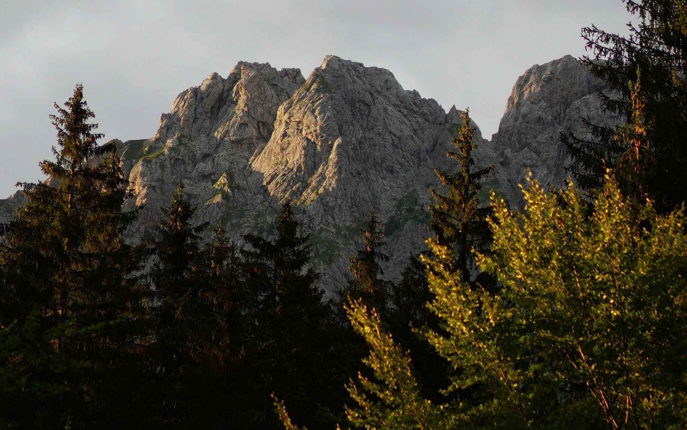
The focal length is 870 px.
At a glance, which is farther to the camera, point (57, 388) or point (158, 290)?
point (158, 290)

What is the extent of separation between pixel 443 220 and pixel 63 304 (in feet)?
40.9

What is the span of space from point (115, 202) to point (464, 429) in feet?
76.8

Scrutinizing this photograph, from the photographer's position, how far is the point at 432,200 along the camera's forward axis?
3091 centimetres

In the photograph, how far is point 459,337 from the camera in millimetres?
11899

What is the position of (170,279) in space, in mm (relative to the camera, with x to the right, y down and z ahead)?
(-6882, 2507, 34536)

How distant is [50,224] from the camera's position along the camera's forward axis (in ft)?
96.2

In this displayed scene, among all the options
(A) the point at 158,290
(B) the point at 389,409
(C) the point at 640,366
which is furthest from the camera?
(A) the point at 158,290

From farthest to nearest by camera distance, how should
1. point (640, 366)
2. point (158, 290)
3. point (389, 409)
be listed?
point (158, 290), point (389, 409), point (640, 366)

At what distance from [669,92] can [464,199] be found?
804 cm

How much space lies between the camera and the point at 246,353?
30358mm

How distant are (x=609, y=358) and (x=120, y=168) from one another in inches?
984

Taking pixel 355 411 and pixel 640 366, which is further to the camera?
pixel 355 411

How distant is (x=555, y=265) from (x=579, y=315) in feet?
2.53

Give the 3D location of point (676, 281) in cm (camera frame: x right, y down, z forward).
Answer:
(430, 84, 1161)

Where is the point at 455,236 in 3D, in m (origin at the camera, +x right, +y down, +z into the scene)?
(3.61, 0.65, 28.48)

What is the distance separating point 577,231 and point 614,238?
655mm

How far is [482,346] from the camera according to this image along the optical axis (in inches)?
453

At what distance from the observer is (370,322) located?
12566 millimetres

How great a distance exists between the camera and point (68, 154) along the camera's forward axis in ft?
97.9

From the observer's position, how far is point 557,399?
11.7 meters

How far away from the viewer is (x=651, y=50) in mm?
22473

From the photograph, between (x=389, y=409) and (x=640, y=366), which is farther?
(x=389, y=409)
